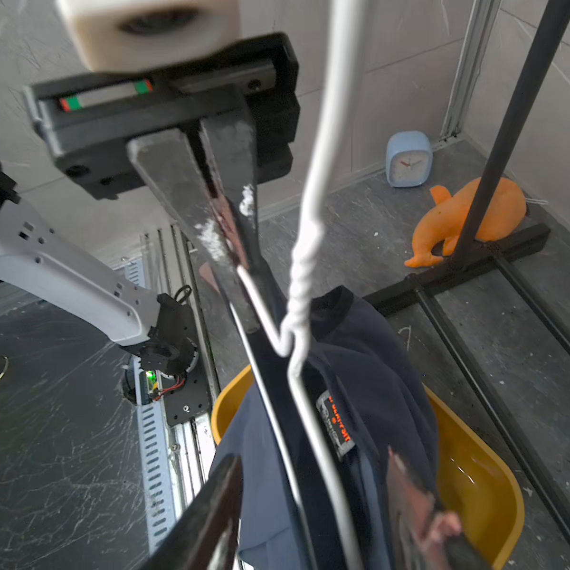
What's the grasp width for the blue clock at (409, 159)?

9.7 cm.

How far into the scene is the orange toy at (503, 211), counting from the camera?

55.3 cm.

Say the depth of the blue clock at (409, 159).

65.6 cm.

